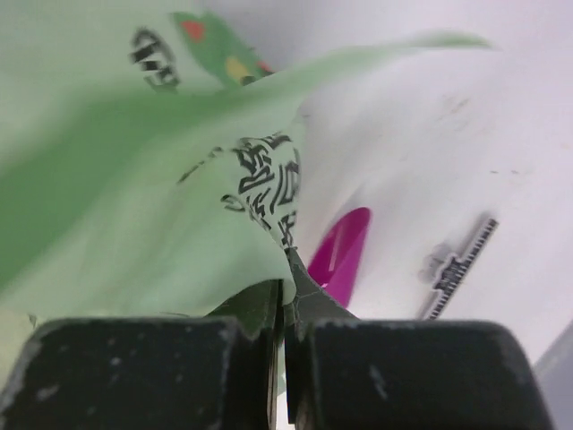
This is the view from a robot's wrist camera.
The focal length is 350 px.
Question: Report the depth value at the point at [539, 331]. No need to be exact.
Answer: The point at [539, 331] is at a depth of 40 cm.

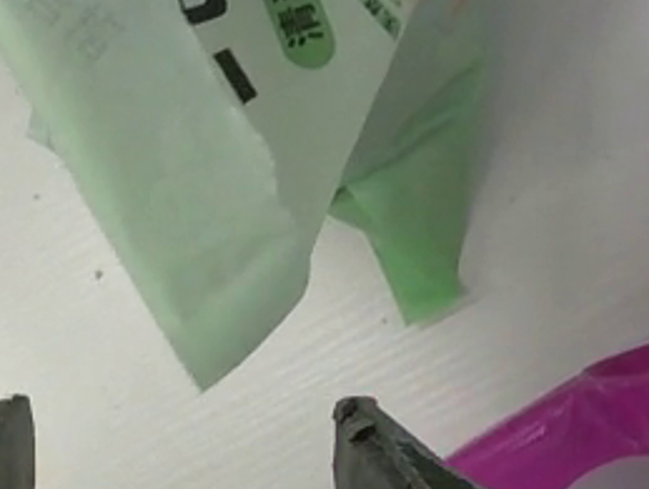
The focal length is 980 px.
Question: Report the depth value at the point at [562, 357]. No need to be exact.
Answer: The point at [562, 357] is at a depth of 30 cm.

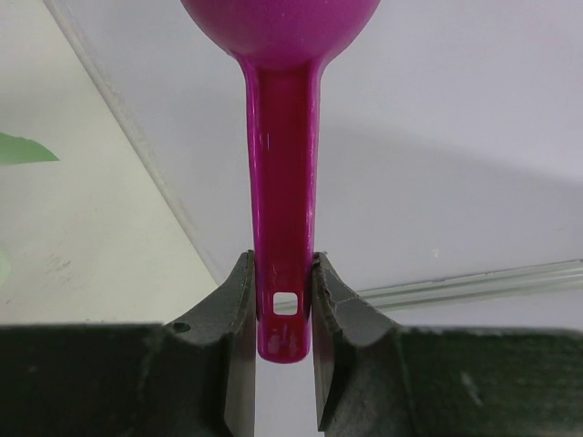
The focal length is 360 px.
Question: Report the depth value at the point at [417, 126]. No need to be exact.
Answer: The point at [417, 126] is at a depth of 51 cm.

